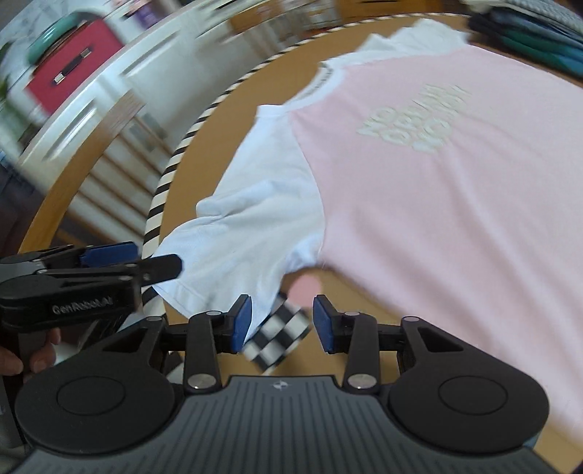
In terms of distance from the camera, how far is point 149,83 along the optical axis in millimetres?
867

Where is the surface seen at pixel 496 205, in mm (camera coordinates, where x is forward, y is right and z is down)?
(168, 167, -30)

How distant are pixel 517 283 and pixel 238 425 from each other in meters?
0.19

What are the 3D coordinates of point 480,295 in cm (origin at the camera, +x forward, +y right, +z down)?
(14.5, 12.9, 3.5)

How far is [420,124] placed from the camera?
0.791 feet

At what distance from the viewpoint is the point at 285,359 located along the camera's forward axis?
0.19 meters

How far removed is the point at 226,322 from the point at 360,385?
59mm

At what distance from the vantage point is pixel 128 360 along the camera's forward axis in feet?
0.19

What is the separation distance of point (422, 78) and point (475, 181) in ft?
0.64

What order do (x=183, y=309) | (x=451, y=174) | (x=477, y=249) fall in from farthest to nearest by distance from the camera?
1. (x=183, y=309)
2. (x=451, y=174)
3. (x=477, y=249)

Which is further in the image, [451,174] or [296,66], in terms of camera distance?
[296,66]

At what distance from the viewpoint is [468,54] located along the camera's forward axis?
0.28m

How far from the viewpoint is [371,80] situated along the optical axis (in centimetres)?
31.8

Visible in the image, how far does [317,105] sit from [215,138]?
0.18 meters

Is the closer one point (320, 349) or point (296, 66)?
point (320, 349)

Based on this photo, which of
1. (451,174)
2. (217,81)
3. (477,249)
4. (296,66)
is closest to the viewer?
(477,249)

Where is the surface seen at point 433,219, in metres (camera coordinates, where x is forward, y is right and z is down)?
(0.188, 0.113, -0.019)

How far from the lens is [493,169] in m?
0.18

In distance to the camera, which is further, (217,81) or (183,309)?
(217,81)

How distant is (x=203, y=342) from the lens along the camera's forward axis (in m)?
0.08

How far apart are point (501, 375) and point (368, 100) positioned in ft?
1.08

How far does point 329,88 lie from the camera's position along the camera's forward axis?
344 mm

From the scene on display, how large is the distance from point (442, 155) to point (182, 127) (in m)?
1.13
